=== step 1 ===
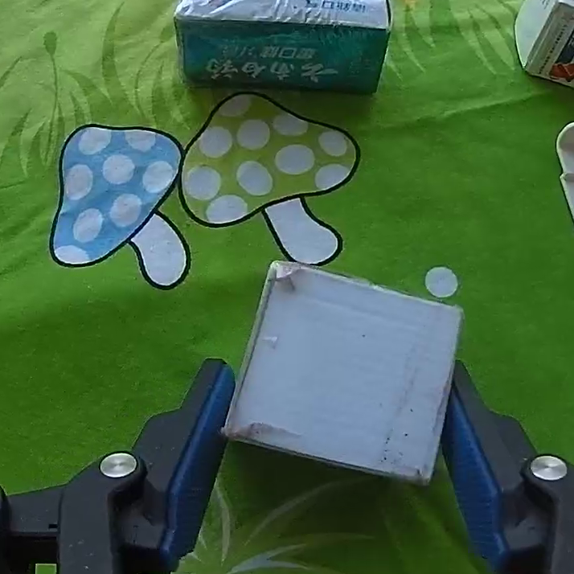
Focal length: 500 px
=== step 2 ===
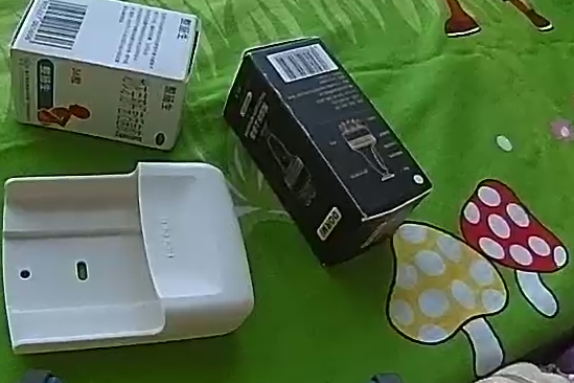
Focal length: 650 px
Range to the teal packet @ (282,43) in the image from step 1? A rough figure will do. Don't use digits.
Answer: One hundred forty-nine millimetres
